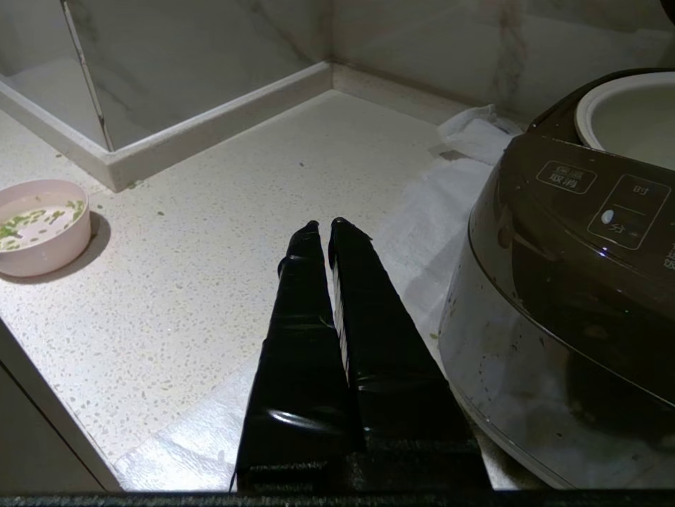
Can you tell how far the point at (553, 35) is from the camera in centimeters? 55.5 centimetres
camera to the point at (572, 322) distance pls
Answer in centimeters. 20.0 centimetres
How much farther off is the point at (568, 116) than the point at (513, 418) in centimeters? 10.0 centimetres
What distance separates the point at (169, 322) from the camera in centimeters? 39.6 centimetres
